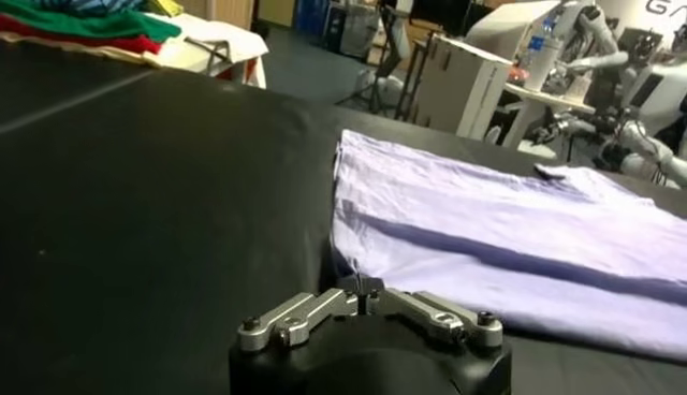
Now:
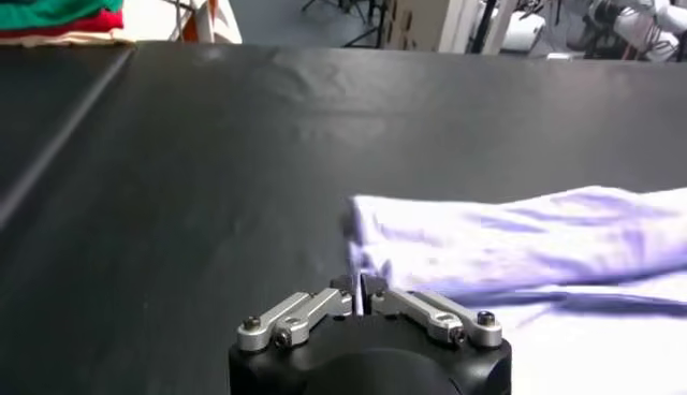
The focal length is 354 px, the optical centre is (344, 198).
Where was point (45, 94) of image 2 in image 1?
[57, 81]
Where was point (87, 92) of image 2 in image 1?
[97, 88]
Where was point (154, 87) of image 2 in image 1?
[160, 98]
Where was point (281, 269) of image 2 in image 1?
[211, 264]
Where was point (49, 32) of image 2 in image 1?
[89, 43]
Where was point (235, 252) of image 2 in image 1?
[168, 237]
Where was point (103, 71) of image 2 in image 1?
[121, 78]
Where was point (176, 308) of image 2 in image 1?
[72, 272]
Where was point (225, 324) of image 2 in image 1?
[119, 300]
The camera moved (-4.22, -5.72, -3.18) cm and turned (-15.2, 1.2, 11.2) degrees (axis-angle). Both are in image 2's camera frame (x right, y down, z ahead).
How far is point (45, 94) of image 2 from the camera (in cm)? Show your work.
Match in image 1: (57, 81)
Lens distortion: small
Corrected for the turn = (57, 81) rotated by (15.2, -1.2, -11.2) degrees = (-19, 32)
Shift in x = -19 - 45 = -64 px
Pixels from centre = -19 - 344 = -363 px
Depth = (focal length · move right - pixels from centre · move ahead) / shift = (354 · (-4.22) - (-363) · (-3.18)) / (-64) = (-1493.88 - 1154.34) / (-64) = -2648.22 / (-64) = 41.4 cm
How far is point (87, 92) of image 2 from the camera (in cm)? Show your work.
Match in image 1: (97, 88)
Lens distortion: small
Corrected for the turn = (97, 88) rotated by (15.2, -1.2, -11.2) degrees = (29, 32)
Shift in y = 32 - 92 = -60 px
Pixels from centre = 32 - 198 = -166 px
Depth = (focal length · move down - pixels from centre · move ahead) / shift = (354 · (-5.72) - (-166) · (-3.18)) / (-60) = (-2024.88 - 527.88) / (-60) = -2552.76 / (-60) = 42.5 cm
